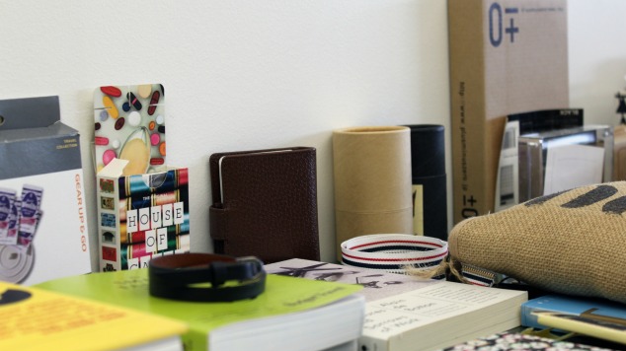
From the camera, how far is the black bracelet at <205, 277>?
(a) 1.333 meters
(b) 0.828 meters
b
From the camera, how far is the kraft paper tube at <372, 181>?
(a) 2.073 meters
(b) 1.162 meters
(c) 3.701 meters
b
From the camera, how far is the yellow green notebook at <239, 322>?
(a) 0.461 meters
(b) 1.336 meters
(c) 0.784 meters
c
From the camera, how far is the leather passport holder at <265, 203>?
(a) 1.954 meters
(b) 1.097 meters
b
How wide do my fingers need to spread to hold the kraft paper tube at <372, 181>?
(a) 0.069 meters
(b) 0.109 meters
a
